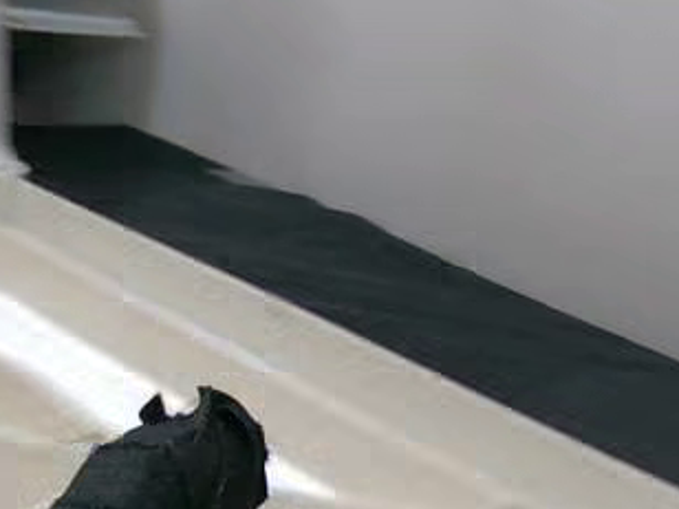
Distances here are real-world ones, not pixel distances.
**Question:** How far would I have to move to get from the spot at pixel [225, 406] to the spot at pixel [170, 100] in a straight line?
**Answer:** 76.7 cm

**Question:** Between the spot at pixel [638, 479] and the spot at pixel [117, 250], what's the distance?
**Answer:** 26.5 cm

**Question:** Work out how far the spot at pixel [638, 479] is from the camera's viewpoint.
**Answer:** 29.0 cm

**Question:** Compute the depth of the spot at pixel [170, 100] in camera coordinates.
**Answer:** 83.7 cm

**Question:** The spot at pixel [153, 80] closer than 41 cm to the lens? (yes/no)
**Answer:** no

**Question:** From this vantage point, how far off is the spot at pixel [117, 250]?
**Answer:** 44.2 cm

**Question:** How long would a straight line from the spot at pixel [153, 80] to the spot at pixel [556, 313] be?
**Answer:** 45.0 cm

